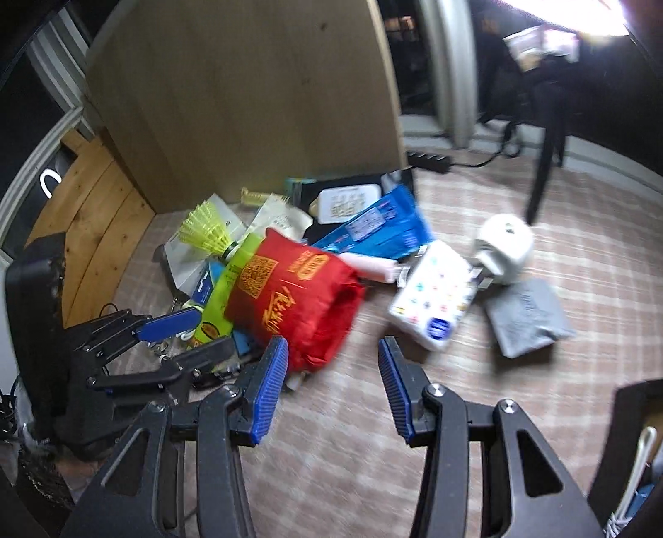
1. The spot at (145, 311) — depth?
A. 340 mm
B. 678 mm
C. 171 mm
A
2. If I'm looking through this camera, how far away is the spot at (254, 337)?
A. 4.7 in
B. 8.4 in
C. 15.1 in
B
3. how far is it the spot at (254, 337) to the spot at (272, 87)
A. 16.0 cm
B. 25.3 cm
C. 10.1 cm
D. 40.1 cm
B
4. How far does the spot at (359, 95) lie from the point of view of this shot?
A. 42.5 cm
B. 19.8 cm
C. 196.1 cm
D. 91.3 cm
B
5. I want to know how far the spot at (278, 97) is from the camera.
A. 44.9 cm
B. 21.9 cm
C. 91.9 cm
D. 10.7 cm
B
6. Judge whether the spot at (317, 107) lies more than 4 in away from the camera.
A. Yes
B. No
A
